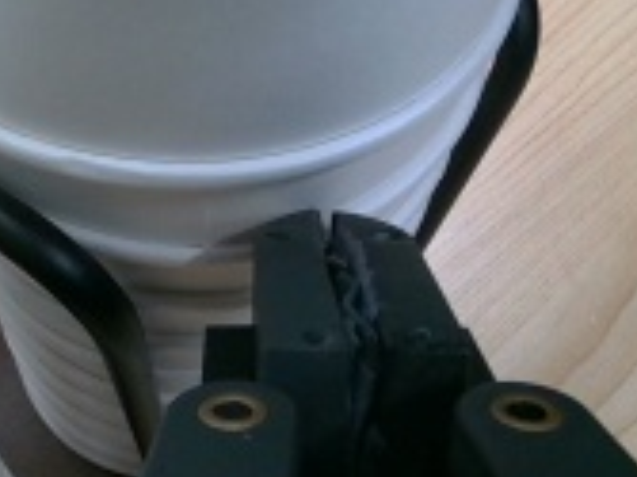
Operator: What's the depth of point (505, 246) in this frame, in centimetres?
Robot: 26.1 centimetres
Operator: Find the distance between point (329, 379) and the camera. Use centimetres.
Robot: 7.8 centimetres
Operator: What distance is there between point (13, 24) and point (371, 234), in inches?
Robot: 1.8 inches
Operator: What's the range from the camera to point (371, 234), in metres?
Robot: 0.099 metres
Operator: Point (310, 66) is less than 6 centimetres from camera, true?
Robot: No
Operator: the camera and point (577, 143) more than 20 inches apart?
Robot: No
